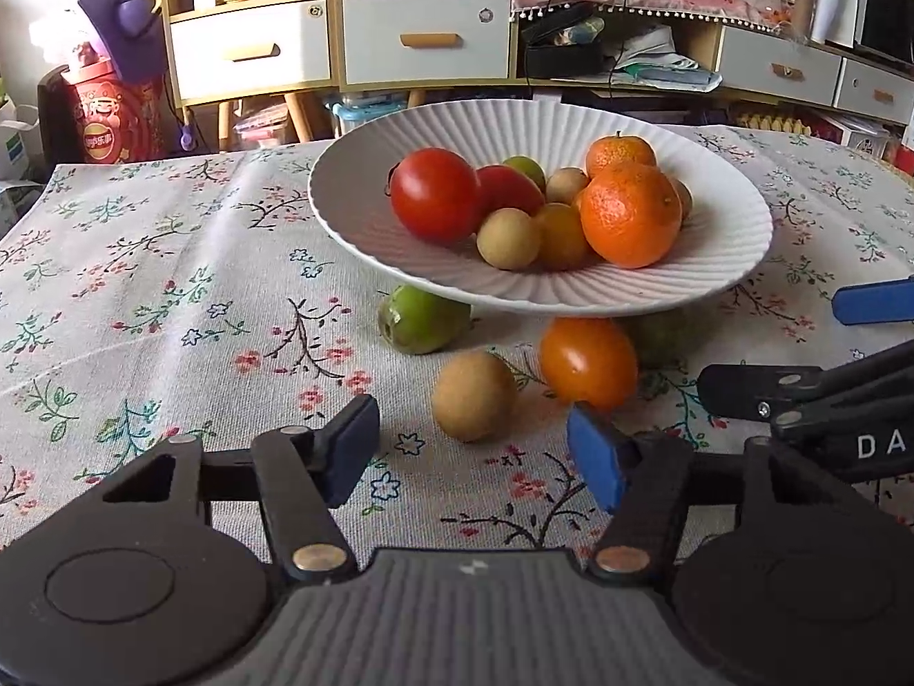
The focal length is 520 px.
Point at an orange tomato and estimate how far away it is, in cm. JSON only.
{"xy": [589, 364], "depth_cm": 15.7}
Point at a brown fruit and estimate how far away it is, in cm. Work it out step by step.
Position in the image: (475, 395)
Edge pixels: (458, 441), (490, 352)
Size in pixels = √((490 - 458)² + (441 - 352)²) = 95 px
Physical size ≈ 2.9 cm
Depth = focal length × physical size / size in pixels = 520 × 2.9 / 95 = 15.9 cm
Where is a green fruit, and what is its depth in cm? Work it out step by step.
Position in the image: (423, 319)
Edge pixels: (378, 310), (458, 337)
Size in pixels = √((458 - 378)² + (337 - 310)²) = 84 px
Physical size ≈ 3.0 cm
Depth = focal length × physical size / size in pixels = 520 × 3.0 / 84 = 18.6 cm
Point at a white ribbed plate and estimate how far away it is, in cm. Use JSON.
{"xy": [730, 233], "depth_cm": 20.0}
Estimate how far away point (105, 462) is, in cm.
13.7
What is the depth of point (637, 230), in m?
0.182
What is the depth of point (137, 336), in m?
0.187
